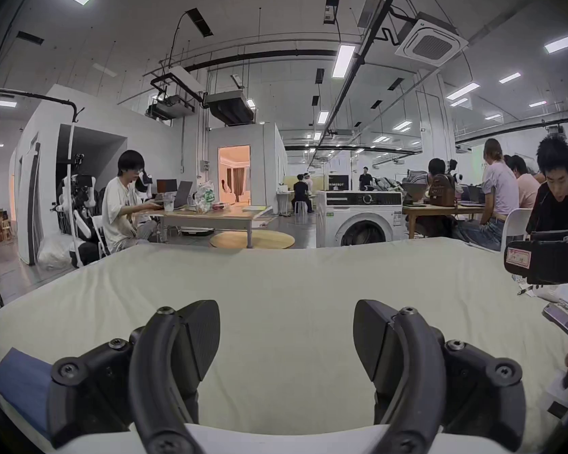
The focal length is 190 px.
[request] How far from the camera would you say the spot at pixel (328, 57) is? A rough figure will do.
[reply] about 4.4 m
[request] How far from the camera would you say the spot at pixel (305, 47) is? A rough figure will do.
[reply] about 3.4 m
[request] How far from the camera would you say the spot at pixel (303, 69) is? A rough figure will do.
[reply] about 5.1 m
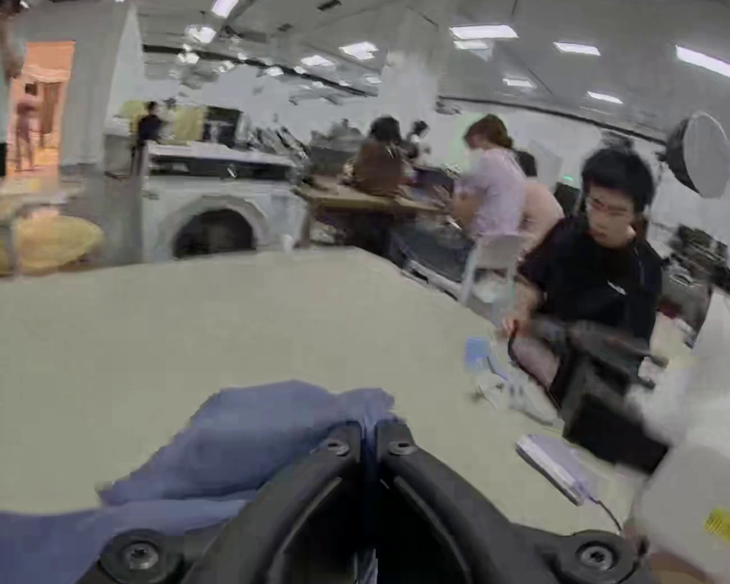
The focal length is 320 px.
[request] How far from the camera would you say the spot at pixel (145, 126) is? A rough figure will do.
[reply] about 4.0 m
[request] How far from the camera would you say the spot at pixel (412, 48) is? A rough figure will do.
[reply] about 5.4 m
[request] How far from the camera would you say the spot at pixel (163, 177) is? A rough figure will do.
[reply] about 0.9 m
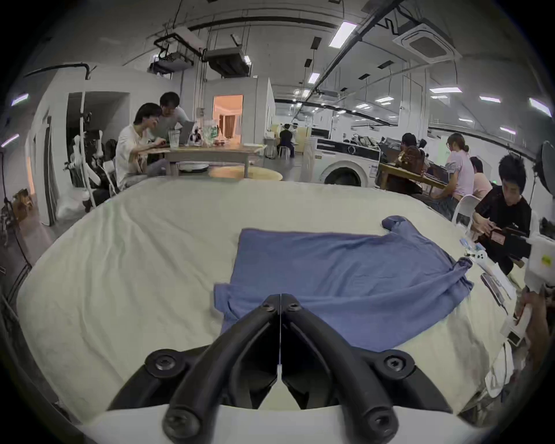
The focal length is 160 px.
[request] How far from the camera would you say the spot at pixel (392, 281) is? A rough figure will do.
[reply] about 0.3 m
[request] How far from the camera would you say the spot at pixel (254, 196) is? A rough figure will do.
[reply] about 0.7 m
[request] How far from the camera would you say the spot at pixel (177, 315) is? A rough figure will do.
[reply] about 0.2 m
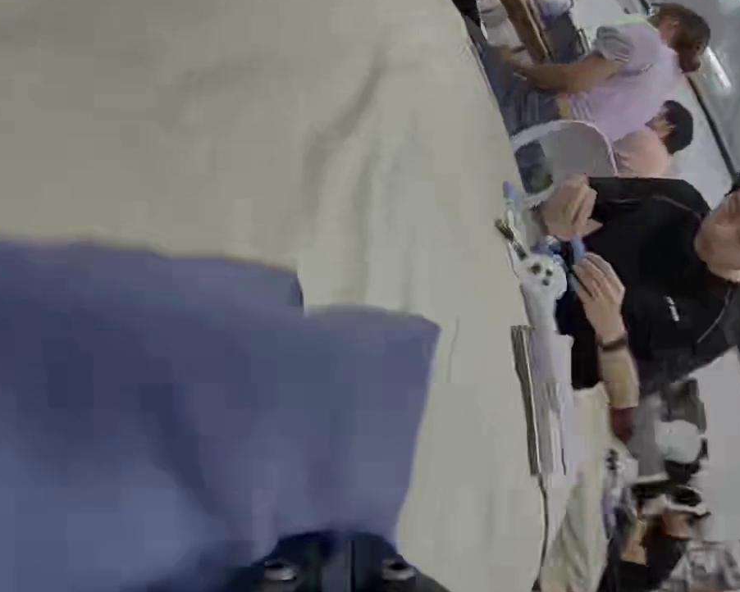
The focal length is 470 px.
[request] How far from the camera would you say the spot at pixel (434, 316) is? A rough figure will do.
[reply] about 0.3 m
[request] How far from the camera would you say the spot at pixel (477, 349) is? A rough figure will do.
[reply] about 0.4 m
[request] How far from the camera would you say the spot at pixel (486, 229) is? A rough figure will do.
[reply] about 0.5 m
